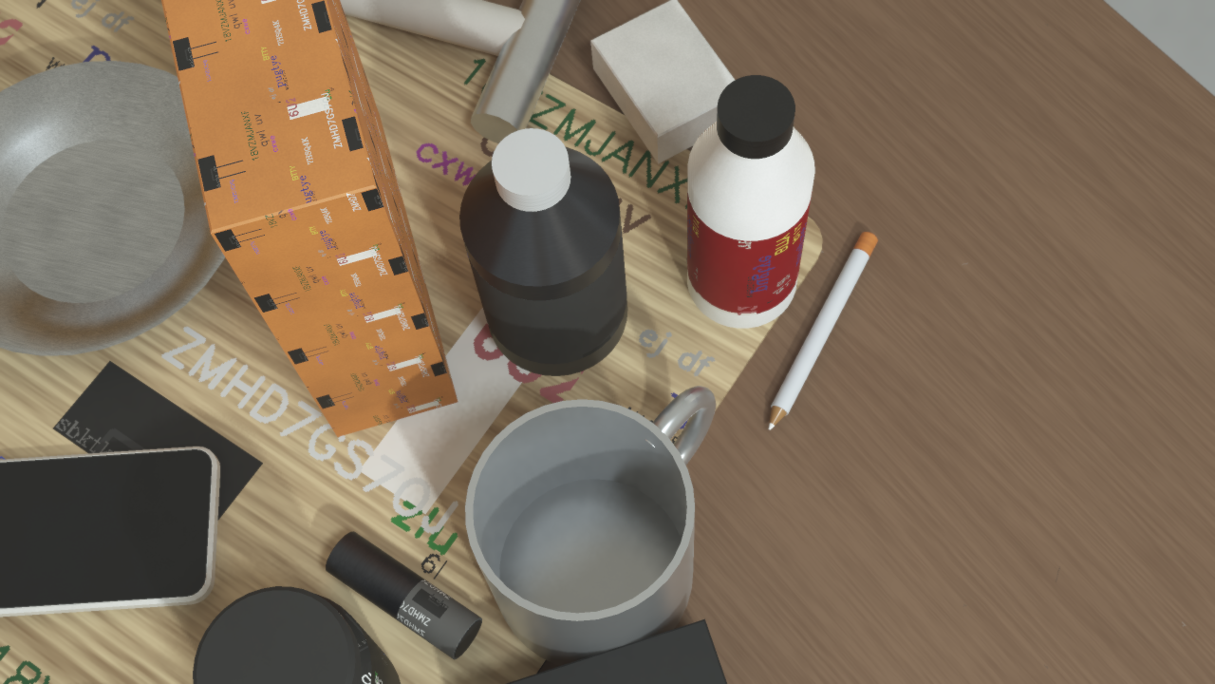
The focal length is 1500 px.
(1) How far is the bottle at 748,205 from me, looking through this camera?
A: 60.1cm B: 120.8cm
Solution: A: 60.1cm
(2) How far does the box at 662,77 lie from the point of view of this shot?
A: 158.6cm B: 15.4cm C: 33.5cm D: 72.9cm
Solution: D: 72.9cm
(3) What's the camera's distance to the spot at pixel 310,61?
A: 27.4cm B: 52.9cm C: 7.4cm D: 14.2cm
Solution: B: 52.9cm
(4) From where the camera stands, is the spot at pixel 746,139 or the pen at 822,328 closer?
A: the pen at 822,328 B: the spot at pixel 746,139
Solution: B: the spot at pixel 746,139
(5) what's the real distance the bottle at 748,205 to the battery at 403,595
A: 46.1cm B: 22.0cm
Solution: B: 22.0cm
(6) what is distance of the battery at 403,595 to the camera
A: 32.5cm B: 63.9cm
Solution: B: 63.9cm
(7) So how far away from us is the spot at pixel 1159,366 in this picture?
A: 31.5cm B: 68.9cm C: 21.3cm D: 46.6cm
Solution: B: 68.9cm
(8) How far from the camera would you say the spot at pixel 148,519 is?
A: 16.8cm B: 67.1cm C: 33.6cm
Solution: B: 67.1cm
